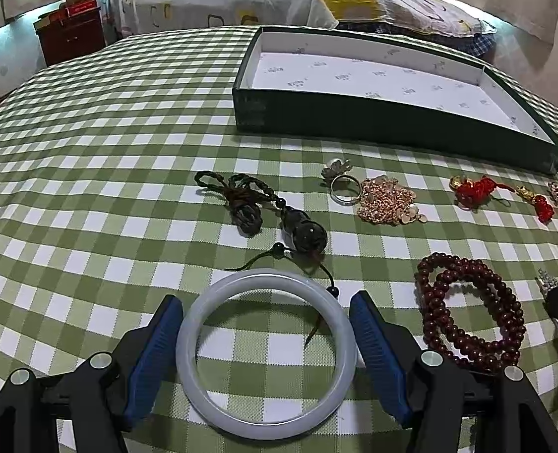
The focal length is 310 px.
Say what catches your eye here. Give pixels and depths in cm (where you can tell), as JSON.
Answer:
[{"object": "green-and-white checked cloth", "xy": [65, 188], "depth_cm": 17.6}, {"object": "white jade bangle", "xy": [266, 354]}, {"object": "dark green tray", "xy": [387, 124], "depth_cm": 20.5}]

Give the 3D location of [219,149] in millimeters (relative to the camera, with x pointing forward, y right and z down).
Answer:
(206, -41, -54)

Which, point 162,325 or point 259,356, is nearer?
point 162,325

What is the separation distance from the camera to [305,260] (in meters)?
0.149

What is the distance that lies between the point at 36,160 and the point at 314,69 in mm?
301

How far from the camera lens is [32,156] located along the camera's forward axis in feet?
0.670

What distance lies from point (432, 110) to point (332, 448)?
21.6cm

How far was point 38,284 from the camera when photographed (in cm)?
12.8

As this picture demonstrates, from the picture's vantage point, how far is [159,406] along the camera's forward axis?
98mm

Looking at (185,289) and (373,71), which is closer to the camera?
(185,289)

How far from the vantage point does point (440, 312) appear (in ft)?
0.407

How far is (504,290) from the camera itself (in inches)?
5.04

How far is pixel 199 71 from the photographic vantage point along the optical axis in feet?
1.001

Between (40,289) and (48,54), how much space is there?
216.2 centimetres

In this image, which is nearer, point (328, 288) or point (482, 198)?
point (328, 288)

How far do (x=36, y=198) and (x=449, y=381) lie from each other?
0.253 meters

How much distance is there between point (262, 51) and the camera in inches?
13.69

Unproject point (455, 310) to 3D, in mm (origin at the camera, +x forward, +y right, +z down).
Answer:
(132, 90, 43)
